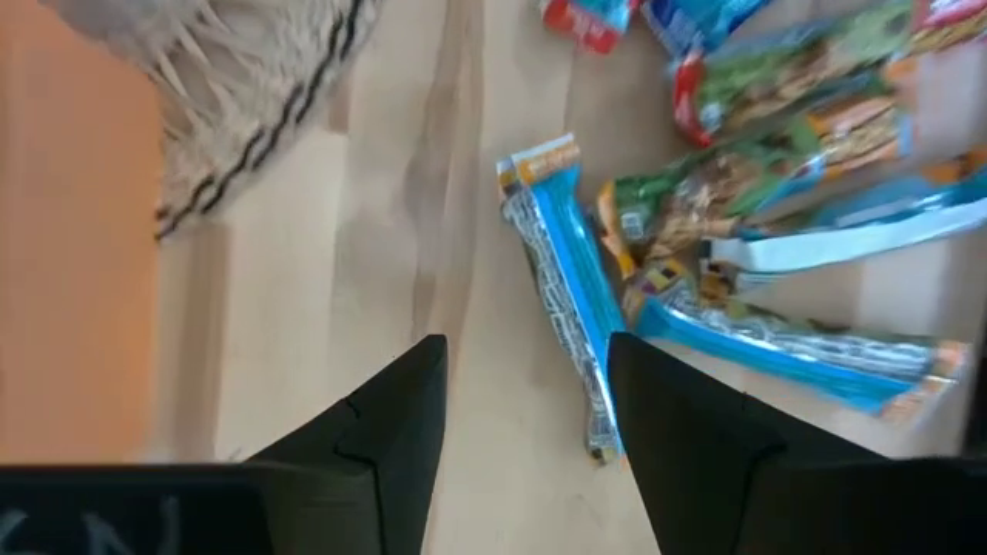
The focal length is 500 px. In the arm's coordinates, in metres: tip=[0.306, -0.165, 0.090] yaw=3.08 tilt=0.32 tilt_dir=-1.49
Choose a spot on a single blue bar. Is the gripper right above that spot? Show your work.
Single blue bar: pixel (563, 293)
Spot straight below the gripper: (527, 309)
Gap right in the picture ~ 0.013 m
Gap up in the picture ~ 0.008 m
Picture right, in the arm's axes = (cos(yaw), sin(yaw)) = (cos(3.08), sin(3.08)) = (-0.998, 0.062)
Picture up, in the arm's axes = (-sin(yaw), cos(yaw)) = (-0.062, -0.998)
Move = gap right * picture right + gap up * picture up = 0.013 * (-0.998, 0.062) + 0.008 * (-0.062, -0.998) = (-0.013, -0.007) m
Goal = tip + move = (0.306, -0.165) + (-0.013, -0.007) = (0.293, -0.172) m
Distance to move = sqrt((-0.013)**2 + (-0.007)**2) = 0.015 m
Lined up (within 0.02 m)? 0.015 < 0.02, so yes
